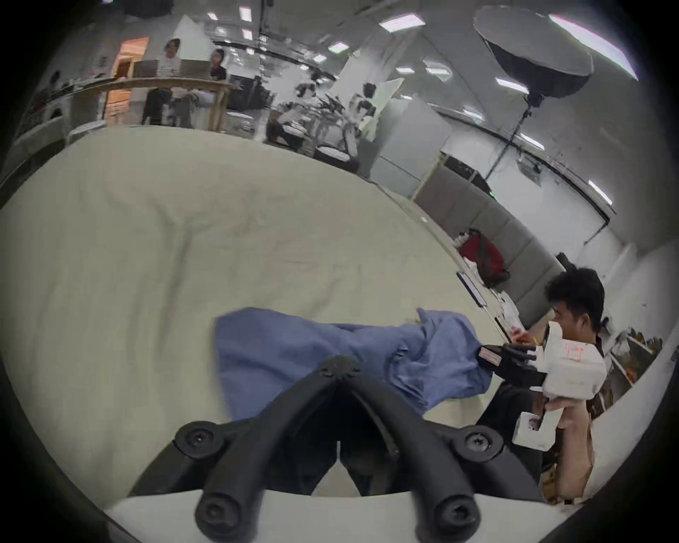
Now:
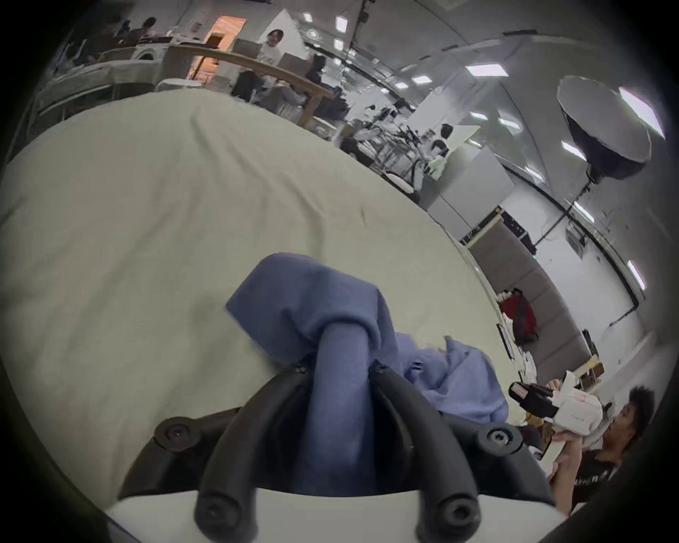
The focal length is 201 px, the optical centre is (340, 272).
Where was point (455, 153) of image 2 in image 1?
[384, 110]
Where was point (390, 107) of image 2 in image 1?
[307, 82]
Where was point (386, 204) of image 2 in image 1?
[300, 180]
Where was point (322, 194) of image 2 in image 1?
[209, 196]
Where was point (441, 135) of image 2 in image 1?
[365, 96]
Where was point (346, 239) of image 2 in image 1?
[230, 240]
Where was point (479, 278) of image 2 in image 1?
[430, 227]
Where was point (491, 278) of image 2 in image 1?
[443, 224]
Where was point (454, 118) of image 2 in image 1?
[379, 77]
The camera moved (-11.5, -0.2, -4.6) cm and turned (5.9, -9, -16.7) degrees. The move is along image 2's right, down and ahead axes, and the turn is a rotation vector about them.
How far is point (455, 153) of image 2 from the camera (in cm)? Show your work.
Same point in image 1: (384, 110)
Lens distortion: too large to triangulate
Estimated depth ≈ 290.5 cm
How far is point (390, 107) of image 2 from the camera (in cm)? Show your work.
Same point in image 1: (307, 82)
Lens distortion: too large to triangulate
Estimated depth ≈ 262.7 cm
